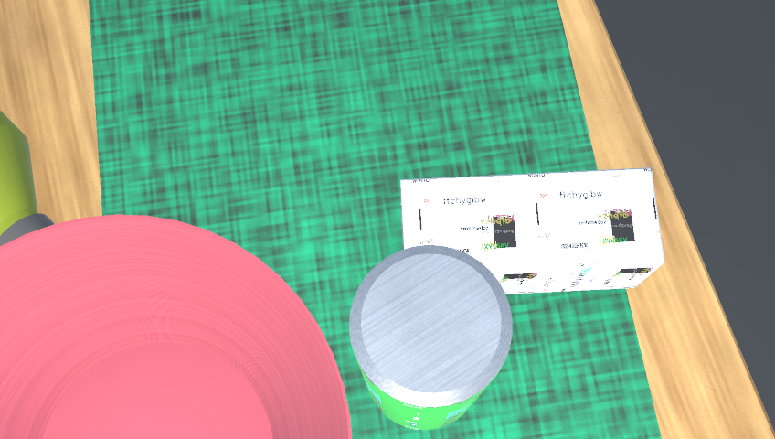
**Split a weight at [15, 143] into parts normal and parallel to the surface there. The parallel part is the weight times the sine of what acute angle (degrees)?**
78

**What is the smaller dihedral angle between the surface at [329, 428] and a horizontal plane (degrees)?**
63

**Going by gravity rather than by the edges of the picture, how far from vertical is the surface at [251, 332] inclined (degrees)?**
27

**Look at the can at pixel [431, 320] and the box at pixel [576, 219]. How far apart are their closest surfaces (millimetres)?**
8

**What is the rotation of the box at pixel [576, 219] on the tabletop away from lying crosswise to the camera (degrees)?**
3

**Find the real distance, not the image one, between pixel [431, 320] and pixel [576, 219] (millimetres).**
119

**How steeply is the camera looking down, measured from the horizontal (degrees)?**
73

